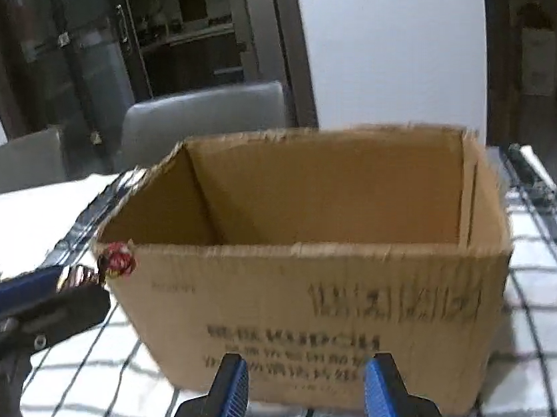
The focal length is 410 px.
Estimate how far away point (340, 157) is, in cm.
30.6
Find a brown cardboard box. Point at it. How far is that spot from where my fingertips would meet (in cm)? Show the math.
Where the fingertips would meet: at (310, 367), depth ≈ 12.9 cm
Brown cardboard box: at (276, 266), depth ≈ 19.2 cm
Ahead = object depth - fingertip depth = 19.2 - 12.9 = 6.3 cm
Right of the fingertips ≈ -1.6 cm
Down from the fingertips ≈ -3.1 cm
Total distance = √(ahead² + right² + down²) = √(6.3² + (-1.6)² + (-3.1)²) = 7.2 cm
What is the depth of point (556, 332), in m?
0.294
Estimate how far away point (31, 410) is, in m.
0.305
